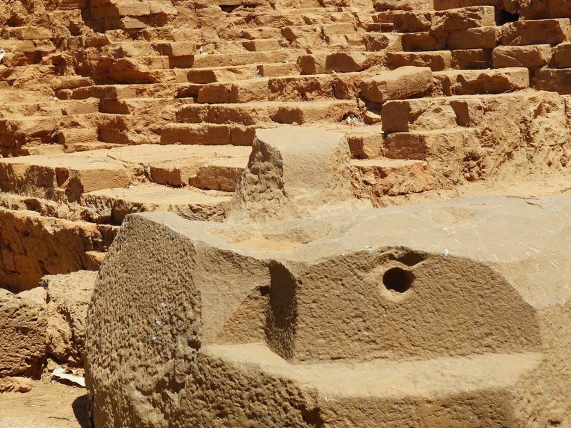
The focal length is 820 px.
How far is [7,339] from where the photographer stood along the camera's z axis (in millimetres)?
3341

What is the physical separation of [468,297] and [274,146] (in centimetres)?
120

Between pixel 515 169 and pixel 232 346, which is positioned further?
pixel 515 169

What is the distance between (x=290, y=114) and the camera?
6360mm

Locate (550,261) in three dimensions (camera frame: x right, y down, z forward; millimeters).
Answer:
(699, 125, 2182)

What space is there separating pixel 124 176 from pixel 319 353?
335 centimetres

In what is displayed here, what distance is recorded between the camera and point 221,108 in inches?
273

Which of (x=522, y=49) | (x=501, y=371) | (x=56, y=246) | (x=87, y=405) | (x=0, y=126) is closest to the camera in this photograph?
(x=501, y=371)

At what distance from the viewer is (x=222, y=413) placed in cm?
217

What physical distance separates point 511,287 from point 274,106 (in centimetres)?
467

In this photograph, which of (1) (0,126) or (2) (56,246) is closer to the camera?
(2) (56,246)

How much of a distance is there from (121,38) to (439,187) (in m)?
4.71

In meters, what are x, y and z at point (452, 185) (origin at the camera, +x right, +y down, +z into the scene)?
(1.05, -0.18, 5.18)

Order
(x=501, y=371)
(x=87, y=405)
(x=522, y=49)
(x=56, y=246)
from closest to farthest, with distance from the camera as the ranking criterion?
(x=501, y=371) < (x=87, y=405) < (x=56, y=246) < (x=522, y=49)

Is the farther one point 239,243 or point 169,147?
point 169,147

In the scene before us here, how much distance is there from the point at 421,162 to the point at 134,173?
184 centimetres

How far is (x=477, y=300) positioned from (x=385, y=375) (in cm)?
30

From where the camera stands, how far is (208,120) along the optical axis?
713cm

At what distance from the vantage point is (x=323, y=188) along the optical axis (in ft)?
10.2

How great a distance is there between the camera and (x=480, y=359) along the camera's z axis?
6.71ft

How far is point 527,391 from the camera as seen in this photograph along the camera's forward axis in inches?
77.7

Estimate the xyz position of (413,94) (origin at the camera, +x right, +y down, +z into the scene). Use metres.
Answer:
(1.00, -0.93, 6.39)

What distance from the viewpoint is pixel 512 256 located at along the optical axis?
6.97ft
